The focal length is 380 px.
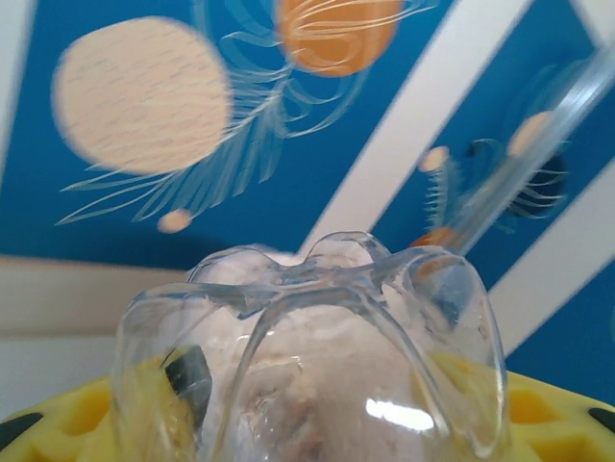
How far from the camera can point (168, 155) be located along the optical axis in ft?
1.444

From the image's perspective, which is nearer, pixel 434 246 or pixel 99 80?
pixel 99 80

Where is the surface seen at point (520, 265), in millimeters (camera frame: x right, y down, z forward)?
(434, 71, 767)

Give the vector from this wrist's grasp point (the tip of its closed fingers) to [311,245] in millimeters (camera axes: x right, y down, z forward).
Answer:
(5, -8, 566)

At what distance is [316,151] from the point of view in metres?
0.535

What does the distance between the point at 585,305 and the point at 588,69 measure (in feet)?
1.411

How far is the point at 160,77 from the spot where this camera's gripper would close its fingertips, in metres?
0.380

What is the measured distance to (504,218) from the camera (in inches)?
31.59

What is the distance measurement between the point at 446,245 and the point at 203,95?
65.1 cm

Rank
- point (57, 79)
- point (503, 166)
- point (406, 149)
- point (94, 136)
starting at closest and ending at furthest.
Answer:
point (57, 79) → point (94, 136) → point (406, 149) → point (503, 166)

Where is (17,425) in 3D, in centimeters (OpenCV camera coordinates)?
(-4.9, 3.3, 6.3)

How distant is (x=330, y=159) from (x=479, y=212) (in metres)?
0.439

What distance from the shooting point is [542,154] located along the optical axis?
2.442 ft

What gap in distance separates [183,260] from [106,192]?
0.500 feet

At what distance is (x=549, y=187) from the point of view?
0.745m

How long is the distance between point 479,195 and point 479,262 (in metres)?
0.146

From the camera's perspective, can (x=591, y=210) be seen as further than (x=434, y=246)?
No

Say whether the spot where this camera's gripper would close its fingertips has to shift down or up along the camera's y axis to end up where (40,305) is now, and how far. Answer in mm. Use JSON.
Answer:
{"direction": "down", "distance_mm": 62}

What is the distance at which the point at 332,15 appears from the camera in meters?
0.424

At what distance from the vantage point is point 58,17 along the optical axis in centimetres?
31.9

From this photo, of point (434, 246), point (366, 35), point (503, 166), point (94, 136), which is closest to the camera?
point (94, 136)

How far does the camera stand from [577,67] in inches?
27.03

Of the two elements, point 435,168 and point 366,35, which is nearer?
point 366,35

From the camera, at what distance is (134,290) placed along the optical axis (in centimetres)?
54.0

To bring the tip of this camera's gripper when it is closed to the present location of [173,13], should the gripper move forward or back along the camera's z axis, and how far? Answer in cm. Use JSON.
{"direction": "forward", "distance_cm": 26.2}

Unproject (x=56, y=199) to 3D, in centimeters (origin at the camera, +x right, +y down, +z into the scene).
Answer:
(-27.7, -3.4, 41.2)

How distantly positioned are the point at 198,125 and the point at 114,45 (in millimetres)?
113
